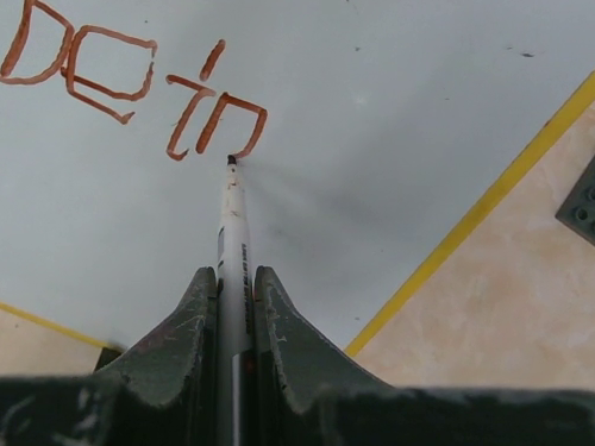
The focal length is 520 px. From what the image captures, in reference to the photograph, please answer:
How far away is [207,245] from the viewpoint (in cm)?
22.2

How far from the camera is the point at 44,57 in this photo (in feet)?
0.558

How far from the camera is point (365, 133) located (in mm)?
171

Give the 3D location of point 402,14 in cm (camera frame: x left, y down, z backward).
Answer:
(-2.9, -5.8, -14.3)

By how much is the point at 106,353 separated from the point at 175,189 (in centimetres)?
15.5

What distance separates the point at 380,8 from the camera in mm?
143

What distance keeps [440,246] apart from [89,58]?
0.144 m

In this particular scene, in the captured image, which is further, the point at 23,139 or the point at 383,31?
the point at 23,139

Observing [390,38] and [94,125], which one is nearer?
[390,38]

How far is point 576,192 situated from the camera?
0.362 meters

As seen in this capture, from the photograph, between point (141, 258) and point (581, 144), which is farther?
point (581, 144)

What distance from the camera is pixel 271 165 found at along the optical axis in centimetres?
18.6

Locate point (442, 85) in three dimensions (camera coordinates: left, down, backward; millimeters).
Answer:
(-43, -41, -156)

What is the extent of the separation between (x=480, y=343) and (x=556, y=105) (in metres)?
0.240

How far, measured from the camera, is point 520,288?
1.192 feet

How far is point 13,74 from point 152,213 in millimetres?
75

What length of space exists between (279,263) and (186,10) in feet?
0.365

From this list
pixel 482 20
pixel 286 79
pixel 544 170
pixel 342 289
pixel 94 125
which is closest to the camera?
pixel 482 20

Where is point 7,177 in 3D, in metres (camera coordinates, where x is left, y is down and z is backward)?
(0.128, -0.020, -0.215)

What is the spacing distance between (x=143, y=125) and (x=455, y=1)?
11.0cm

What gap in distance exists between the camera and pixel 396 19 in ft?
0.473

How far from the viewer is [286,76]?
0.161 meters

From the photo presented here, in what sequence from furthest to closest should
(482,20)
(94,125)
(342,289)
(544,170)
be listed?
(544,170) > (342,289) > (94,125) > (482,20)
